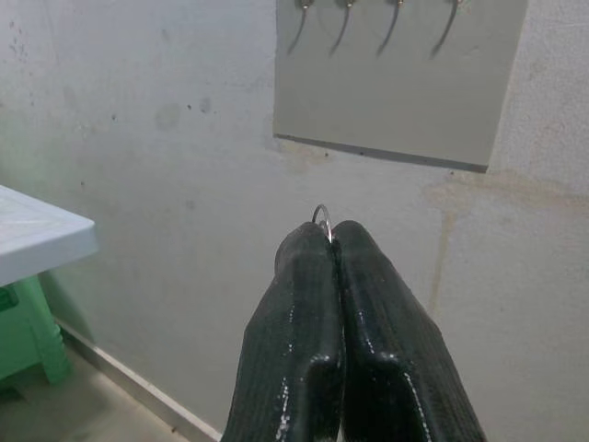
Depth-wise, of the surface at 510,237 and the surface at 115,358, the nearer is the surface at 510,237.
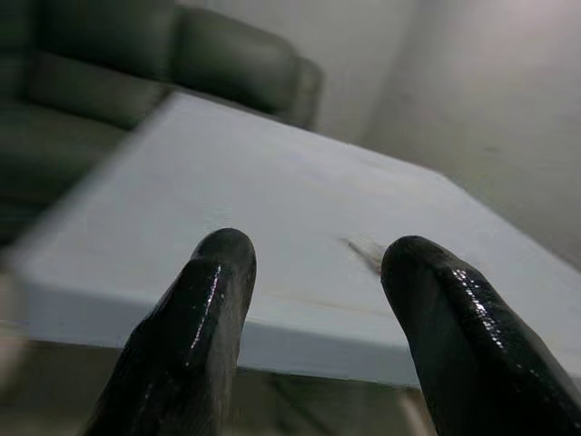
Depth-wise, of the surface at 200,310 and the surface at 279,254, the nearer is the surface at 200,310.
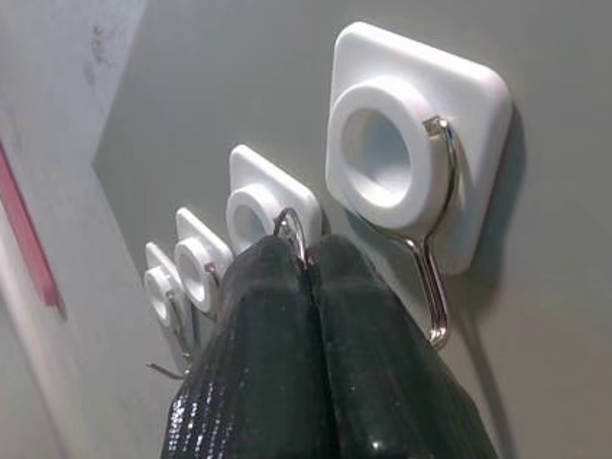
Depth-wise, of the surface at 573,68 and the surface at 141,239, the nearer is the surface at 573,68.
